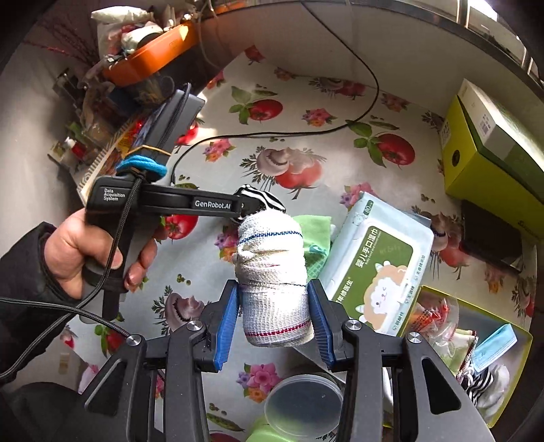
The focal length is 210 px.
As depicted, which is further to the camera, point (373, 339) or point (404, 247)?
point (404, 247)

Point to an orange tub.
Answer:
[153,58]

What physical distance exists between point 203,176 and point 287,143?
0.145 m

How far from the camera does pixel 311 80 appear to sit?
36.4cm

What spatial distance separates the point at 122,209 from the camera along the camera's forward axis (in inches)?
4.50

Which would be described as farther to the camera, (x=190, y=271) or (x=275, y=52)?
(x=275, y=52)

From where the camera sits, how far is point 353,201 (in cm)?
25.0

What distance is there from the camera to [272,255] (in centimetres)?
10.7

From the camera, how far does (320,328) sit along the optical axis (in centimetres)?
8.3

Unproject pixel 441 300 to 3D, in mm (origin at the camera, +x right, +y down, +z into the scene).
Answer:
(177, 72, 156)

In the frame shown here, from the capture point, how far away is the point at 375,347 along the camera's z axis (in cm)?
5.9

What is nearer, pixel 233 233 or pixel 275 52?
pixel 233 233

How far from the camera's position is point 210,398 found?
19.3cm

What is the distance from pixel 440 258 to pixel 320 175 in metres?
0.198

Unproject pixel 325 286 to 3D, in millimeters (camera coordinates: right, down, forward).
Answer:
(44, 45, 163)

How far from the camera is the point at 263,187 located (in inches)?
11.21

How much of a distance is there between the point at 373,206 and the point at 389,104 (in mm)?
286

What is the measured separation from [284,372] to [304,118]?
38.1cm
